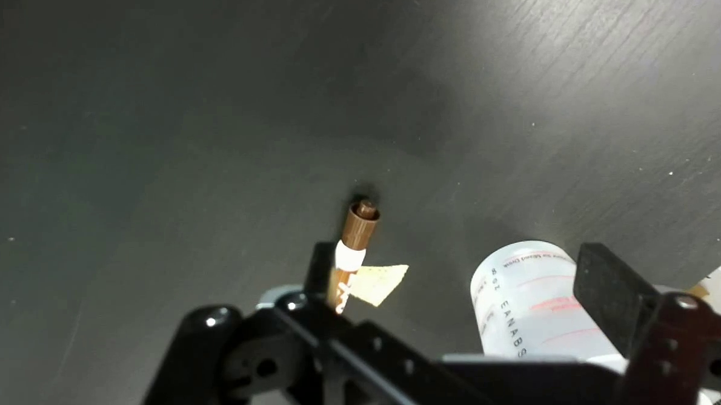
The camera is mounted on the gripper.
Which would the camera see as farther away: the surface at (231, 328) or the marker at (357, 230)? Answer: marker at (357, 230)
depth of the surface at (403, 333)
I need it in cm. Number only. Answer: 31.0
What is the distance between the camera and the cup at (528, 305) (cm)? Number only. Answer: 22.7
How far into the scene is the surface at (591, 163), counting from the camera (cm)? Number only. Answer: 24.8
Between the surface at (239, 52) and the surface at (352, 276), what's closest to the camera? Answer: surface at (239, 52)
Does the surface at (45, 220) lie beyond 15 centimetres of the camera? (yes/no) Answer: Yes
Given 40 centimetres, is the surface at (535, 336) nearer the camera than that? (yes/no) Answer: Yes
